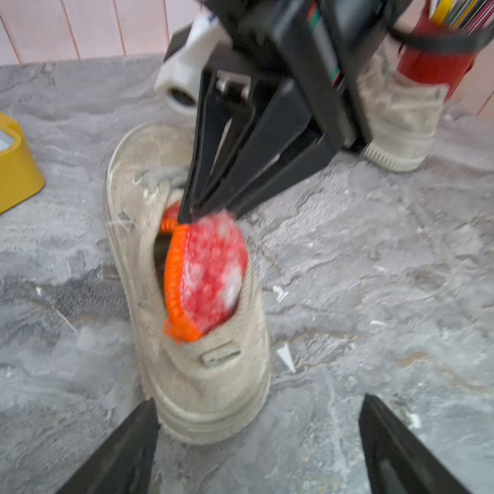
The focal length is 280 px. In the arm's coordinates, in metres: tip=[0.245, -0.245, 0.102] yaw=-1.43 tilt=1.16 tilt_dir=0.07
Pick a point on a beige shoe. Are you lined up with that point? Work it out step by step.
Beige shoe: at (152, 155)
Where the gripper would land if lowered straight down: (237, 444)
Gap right in the image ≈ -0.084 m
Gap up in the image ≈ 0.189 m
Image right, in the arm's axes = (cos(yaw), sin(yaw)) = (cos(-1.43), sin(-1.43)) = (0.140, -0.990)
Image up, in the arm's axes = (-sin(yaw), cos(yaw)) = (0.990, 0.140)
Move = gap right × image right + gap up × image up = -0.084 × (0.140, -0.990) + 0.189 × (0.990, 0.140) = (0.175, 0.110) m
Goal = tip + move = (0.245, -0.245) + (0.175, 0.110) = (0.420, -0.135) m
Length of the move = √(0.175² + 0.110²) = 0.207 m
Lined up (within 0.02 m)? 0.207 ≥ 0.02, so no
